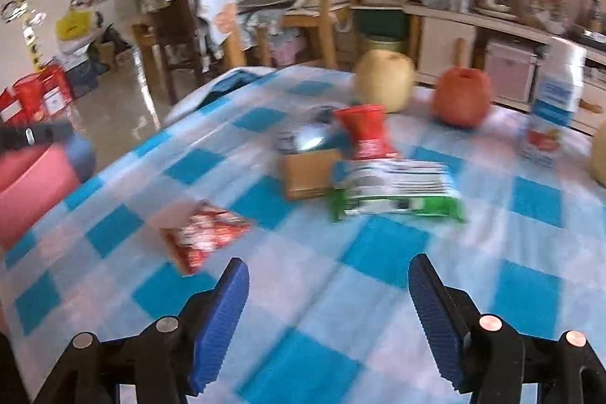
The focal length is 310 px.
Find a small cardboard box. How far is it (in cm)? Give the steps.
Location: (305, 173)
Edge pixels: (282, 178), (331, 172)
Size in pixels = sqrt((331 - 282)^2 + (178 - 172)^2) = 49 px
Actual size ≈ 4.4 cm
Depth = focal length * actual size / size in pixels = 310 * 4.4 / 49 = 27.8 cm
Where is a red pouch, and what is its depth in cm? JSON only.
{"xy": [212, 228], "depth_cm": 21.7}
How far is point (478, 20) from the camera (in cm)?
107.3
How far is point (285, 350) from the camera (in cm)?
16.3
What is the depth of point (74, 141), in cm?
46.7
